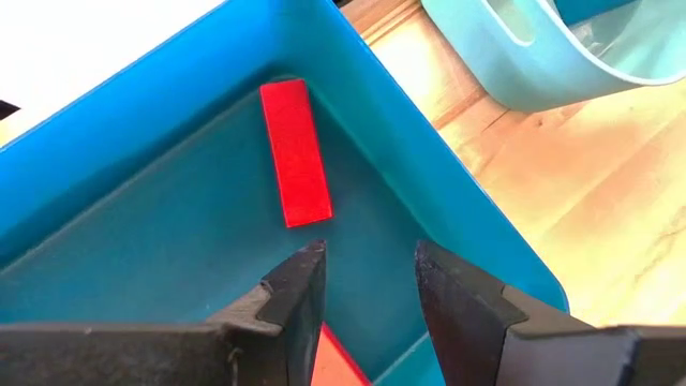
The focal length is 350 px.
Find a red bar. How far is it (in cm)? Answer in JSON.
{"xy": [295, 152], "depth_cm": 17.9}
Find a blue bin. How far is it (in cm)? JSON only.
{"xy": [430, 139], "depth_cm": 14.0}
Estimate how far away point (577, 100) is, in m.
0.166
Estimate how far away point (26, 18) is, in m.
0.191
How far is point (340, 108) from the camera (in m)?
0.194
